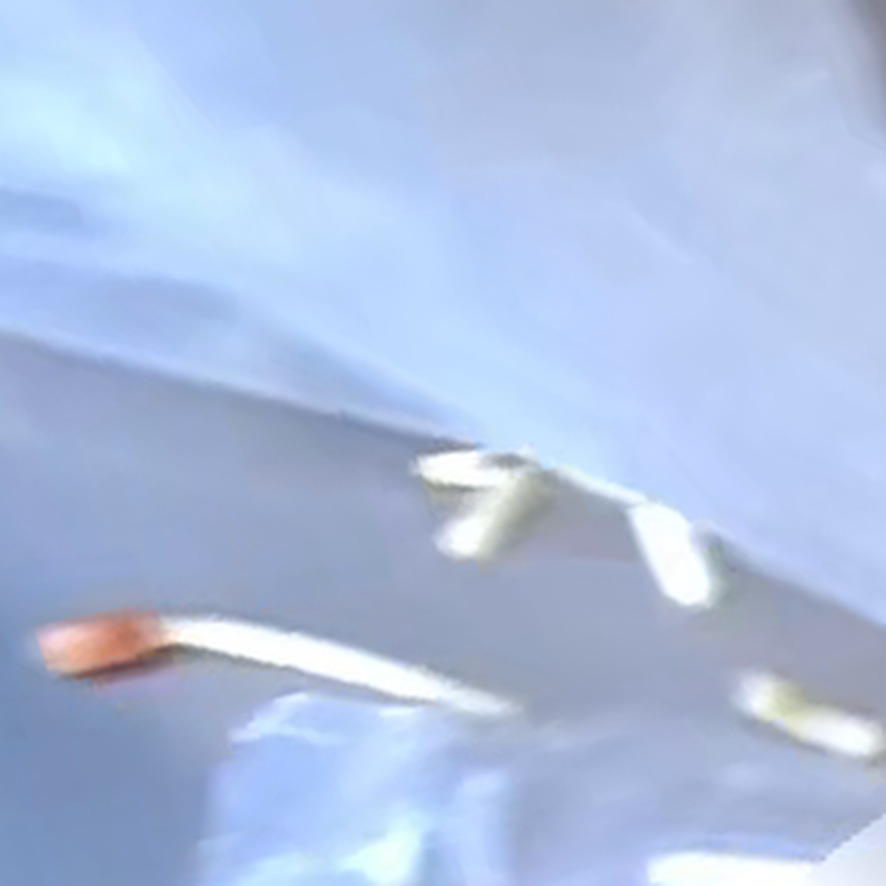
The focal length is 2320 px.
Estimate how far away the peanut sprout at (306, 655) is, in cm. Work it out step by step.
Endpoints: (39, 658), (515, 701)
Real size ≈ 9.4 cm
Size in pixels = √((515 - 39)² + (701 - 658)²) = 478 px
Distance = focal length · real size / size in pixels = 2320 · 9.4 / 478 = 45.6 cm
